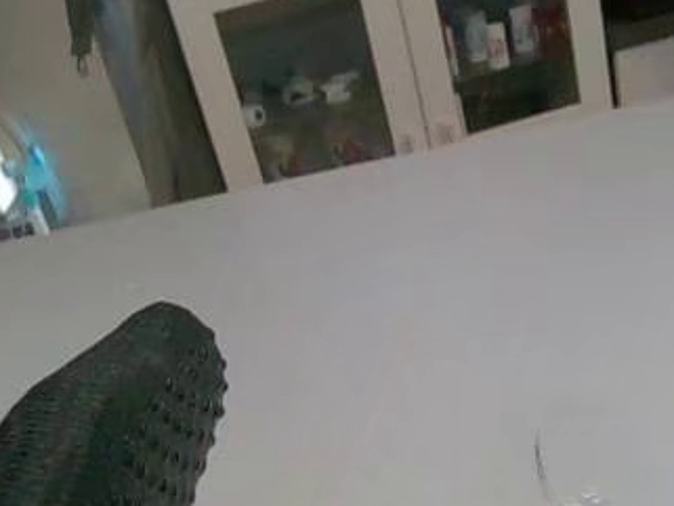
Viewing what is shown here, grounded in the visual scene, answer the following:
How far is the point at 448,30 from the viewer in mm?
1218

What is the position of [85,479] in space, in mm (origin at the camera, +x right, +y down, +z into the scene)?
(-20, 18, 69)

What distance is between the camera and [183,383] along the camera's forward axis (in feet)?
0.301

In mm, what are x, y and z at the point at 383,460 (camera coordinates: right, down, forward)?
(17, 74, 303)

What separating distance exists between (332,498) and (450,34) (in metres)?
1.024

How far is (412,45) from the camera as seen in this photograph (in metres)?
1.198

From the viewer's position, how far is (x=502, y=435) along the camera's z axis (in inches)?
11.68

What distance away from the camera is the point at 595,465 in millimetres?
265

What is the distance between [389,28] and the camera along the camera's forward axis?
46.67 inches

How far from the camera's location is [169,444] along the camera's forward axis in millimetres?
86

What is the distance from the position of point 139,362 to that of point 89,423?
0.042 feet

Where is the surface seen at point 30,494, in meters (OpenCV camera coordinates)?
(-0.023, 0.018, 0.066)

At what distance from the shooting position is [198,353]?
0.320 feet

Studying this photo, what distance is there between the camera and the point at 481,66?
1.250 metres
